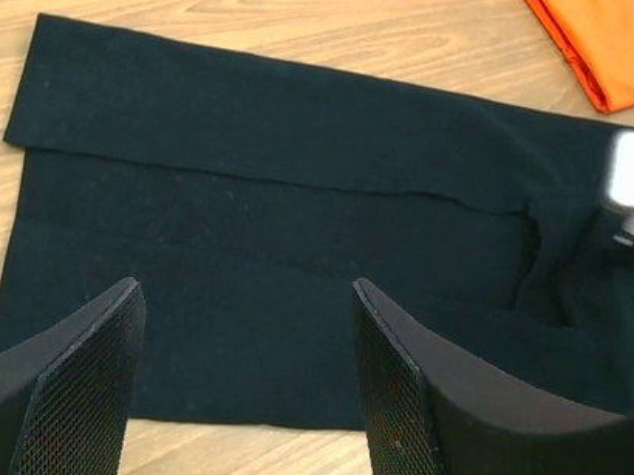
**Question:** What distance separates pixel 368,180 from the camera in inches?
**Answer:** 18.6

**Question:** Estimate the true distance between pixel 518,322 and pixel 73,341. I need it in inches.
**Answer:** 16.6

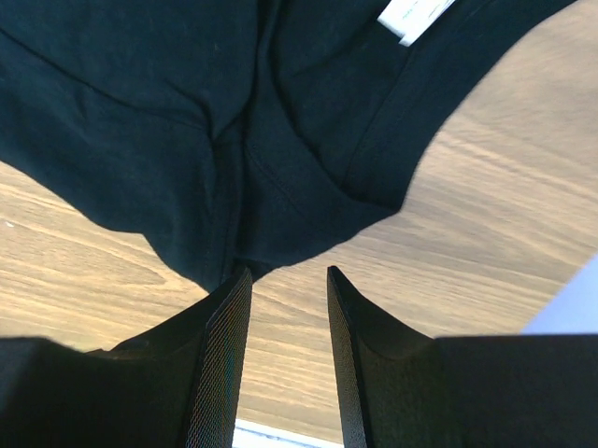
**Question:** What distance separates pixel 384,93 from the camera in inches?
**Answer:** 5.4

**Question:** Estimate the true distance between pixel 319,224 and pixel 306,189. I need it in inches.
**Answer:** 0.7

